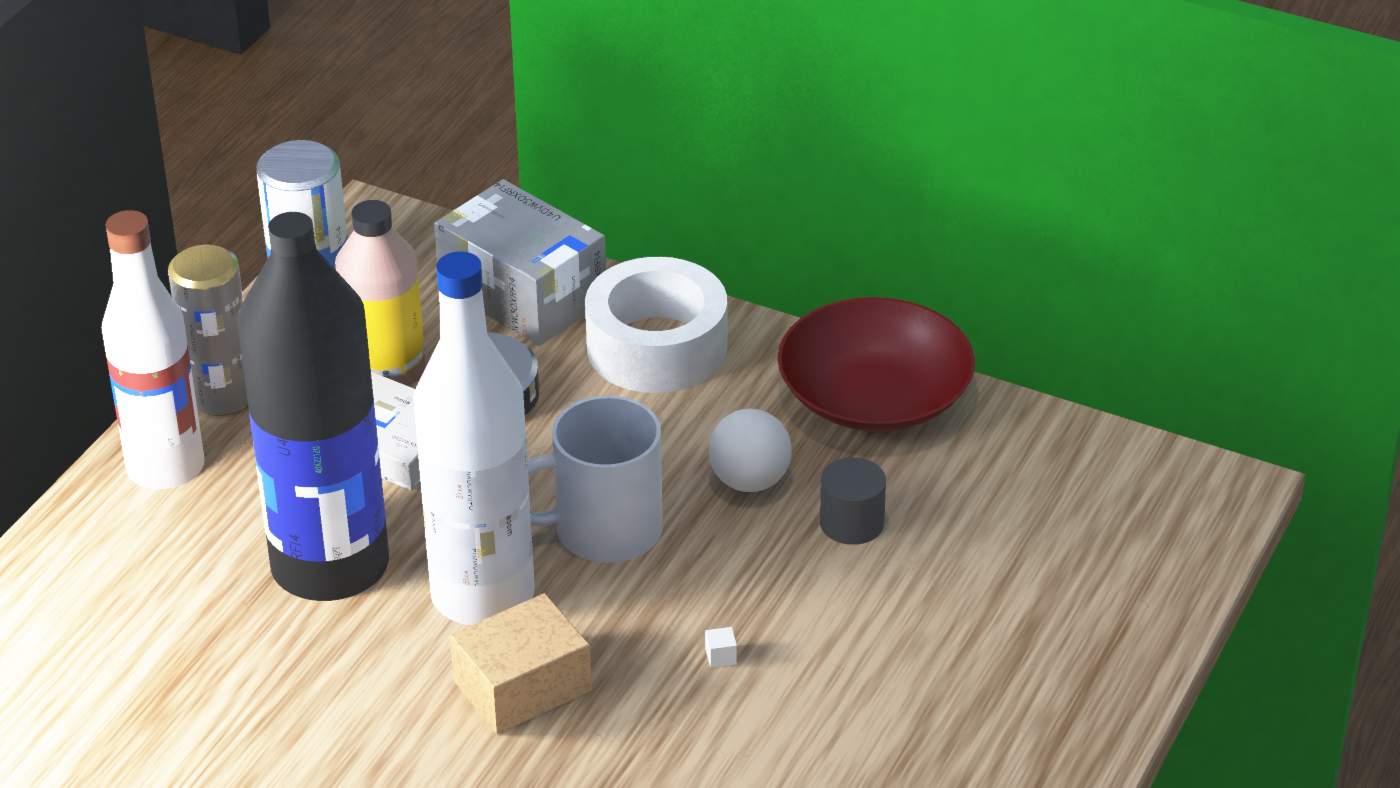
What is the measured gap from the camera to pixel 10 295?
2598 millimetres

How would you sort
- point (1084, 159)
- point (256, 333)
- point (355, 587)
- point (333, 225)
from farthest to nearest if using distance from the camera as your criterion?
point (1084, 159) > point (333, 225) > point (355, 587) > point (256, 333)

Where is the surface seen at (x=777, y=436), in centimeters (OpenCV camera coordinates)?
(5.8, 3.2, 230.1)

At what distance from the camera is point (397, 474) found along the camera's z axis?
2.334 metres

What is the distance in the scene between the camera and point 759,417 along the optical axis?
2.304 meters

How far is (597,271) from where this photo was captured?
248.1 centimetres

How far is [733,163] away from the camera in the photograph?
283.0 centimetres

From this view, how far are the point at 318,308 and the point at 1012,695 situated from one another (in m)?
0.555

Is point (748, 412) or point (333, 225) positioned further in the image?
point (333, 225)

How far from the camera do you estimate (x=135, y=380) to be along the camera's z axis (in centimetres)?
227.0

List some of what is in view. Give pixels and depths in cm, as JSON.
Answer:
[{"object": "bowl", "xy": [876, 363], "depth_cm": 244.1}, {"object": "bottle", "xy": [472, 459], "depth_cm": 212.2}]

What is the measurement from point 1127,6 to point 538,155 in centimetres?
65.8

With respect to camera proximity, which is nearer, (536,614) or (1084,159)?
(536,614)

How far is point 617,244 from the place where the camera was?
2.961m

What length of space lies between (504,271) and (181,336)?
11.48 inches

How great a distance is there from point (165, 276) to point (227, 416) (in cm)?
44.8

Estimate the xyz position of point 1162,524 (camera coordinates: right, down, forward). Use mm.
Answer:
(345, 97, 2303)

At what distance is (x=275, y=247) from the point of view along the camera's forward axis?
2076mm
